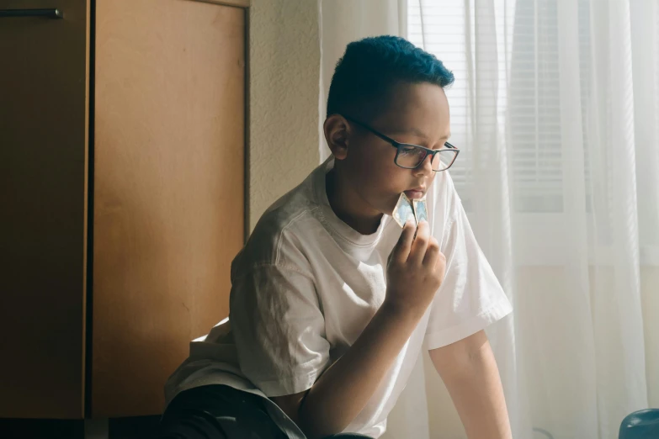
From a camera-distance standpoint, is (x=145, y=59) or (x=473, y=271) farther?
(x=145, y=59)

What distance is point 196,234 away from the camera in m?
1.49

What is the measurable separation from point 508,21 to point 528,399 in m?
1.00

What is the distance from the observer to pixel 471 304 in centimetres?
116

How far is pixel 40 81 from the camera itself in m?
1.34

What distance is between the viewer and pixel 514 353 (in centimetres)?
154

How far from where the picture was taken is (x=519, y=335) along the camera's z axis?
1.61 m

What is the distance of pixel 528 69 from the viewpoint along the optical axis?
1.61 m

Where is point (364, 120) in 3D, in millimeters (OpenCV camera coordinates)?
(59, -166, 1003)

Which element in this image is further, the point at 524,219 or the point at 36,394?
the point at 524,219

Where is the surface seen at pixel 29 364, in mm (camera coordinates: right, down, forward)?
(-684, 331, 1362)

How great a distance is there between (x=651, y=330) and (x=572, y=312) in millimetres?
253

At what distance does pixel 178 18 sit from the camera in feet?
4.70

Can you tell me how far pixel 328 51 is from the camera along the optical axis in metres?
1.54

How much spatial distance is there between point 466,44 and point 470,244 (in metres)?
0.60

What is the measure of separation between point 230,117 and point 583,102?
937 millimetres

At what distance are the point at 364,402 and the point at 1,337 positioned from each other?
35.4 inches

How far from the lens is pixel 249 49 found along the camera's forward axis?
152 centimetres

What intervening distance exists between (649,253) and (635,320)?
201 mm

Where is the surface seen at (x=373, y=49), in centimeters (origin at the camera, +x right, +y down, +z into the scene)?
(8, -29, 103)

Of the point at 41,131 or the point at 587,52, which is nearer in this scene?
the point at 41,131
